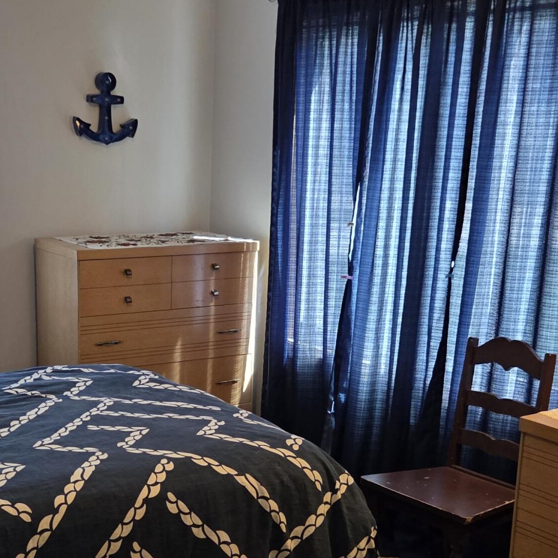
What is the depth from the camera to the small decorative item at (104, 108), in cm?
441.6
